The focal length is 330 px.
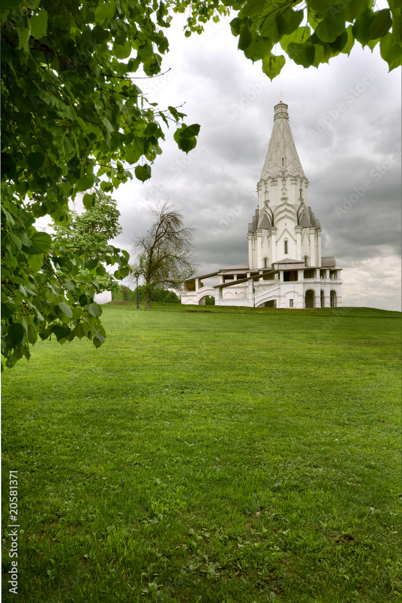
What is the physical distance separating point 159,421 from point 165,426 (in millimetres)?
272

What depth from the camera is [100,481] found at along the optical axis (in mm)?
3932

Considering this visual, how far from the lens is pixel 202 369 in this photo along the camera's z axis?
9.77 metres

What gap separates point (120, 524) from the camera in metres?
3.26

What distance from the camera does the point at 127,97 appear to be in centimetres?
266

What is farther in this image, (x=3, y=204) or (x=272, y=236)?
(x=272, y=236)

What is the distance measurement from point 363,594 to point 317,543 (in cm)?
50

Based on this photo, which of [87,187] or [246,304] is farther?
[246,304]

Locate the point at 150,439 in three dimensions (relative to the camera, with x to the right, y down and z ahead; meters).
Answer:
(-0.77, 2.12, 5.09)

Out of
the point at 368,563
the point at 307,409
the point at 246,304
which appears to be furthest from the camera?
the point at 246,304

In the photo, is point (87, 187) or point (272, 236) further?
point (272, 236)

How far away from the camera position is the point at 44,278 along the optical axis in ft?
8.32

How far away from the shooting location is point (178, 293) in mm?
44594

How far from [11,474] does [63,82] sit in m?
4.07

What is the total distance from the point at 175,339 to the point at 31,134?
43.6 ft

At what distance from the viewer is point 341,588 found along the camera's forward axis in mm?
2709

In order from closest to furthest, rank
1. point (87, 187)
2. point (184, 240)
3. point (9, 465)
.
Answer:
point (87, 187) → point (9, 465) → point (184, 240)

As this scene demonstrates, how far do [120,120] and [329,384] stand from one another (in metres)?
8.14

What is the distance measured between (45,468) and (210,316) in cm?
2289

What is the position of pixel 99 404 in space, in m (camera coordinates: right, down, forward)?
(-1.98, 2.03, 6.46)

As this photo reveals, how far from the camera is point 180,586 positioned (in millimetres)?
2689

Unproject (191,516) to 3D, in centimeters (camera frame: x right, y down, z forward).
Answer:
(-9, 222, 342)

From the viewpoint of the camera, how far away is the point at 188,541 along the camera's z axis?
10.2 feet
